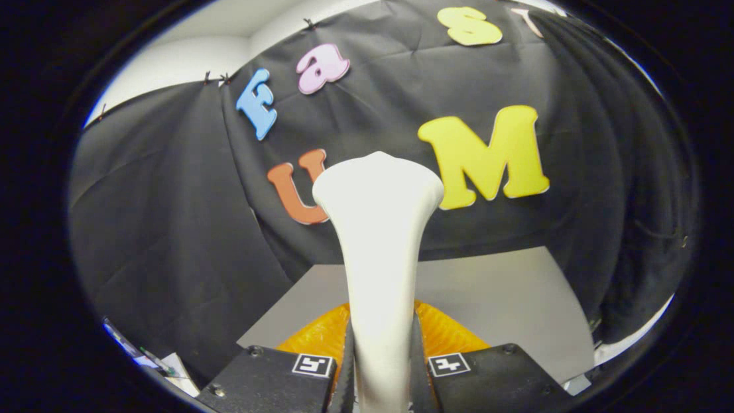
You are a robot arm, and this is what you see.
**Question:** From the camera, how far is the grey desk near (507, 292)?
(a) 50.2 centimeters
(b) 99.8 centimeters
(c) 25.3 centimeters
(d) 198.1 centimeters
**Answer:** (c)

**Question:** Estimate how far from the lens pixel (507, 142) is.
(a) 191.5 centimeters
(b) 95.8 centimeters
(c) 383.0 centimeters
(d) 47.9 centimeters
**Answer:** (d)

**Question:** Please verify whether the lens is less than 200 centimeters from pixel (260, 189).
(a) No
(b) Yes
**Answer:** (b)

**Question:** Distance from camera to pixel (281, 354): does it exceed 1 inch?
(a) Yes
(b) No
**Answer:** (a)

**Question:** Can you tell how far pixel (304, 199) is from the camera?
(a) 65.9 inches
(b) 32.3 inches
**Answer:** (b)

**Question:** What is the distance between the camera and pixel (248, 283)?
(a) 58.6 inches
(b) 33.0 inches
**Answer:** (b)

